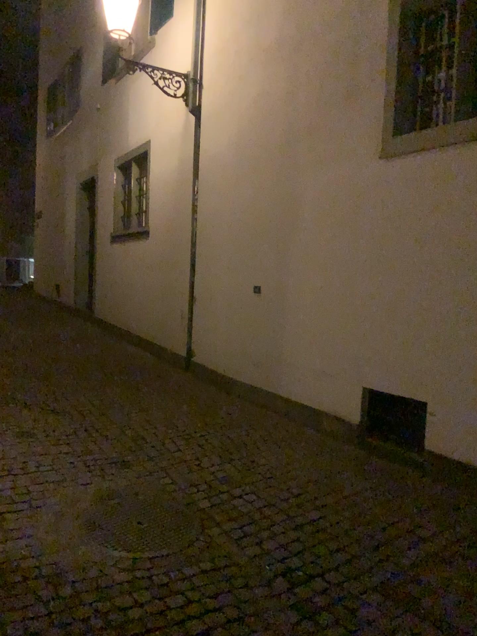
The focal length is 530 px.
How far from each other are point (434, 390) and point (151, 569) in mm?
2297

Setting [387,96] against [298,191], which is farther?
[298,191]

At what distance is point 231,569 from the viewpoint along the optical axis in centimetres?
273

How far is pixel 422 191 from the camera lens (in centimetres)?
390

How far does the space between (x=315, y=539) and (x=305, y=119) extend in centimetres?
359

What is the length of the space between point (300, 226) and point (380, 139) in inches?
42.5

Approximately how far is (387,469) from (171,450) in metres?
1.69

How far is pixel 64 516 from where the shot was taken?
312cm

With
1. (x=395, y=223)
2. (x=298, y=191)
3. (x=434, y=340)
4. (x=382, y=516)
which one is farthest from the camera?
(x=298, y=191)

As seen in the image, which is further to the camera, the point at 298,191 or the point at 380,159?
the point at 298,191

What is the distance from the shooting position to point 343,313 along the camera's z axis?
455 centimetres

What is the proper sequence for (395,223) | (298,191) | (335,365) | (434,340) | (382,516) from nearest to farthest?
1. (382,516)
2. (434,340)
3. (395,223)
4. (335,365)
5. (298,191)

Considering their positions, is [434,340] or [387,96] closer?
[434,340]

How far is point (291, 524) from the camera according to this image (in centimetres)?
319

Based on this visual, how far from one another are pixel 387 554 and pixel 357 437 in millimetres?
1622

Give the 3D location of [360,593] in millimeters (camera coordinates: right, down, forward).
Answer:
(589, 1357, 2535)

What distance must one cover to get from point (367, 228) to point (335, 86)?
1324mm

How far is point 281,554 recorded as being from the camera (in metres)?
2.88

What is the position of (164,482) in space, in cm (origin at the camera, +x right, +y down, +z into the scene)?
(-52, 120, 370)

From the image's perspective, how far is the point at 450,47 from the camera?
375cm

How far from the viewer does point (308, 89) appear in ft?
15.9

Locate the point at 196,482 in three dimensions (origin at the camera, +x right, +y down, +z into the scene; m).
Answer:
(-0.29, 1.21, 3.73)

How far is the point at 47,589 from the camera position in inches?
97.0
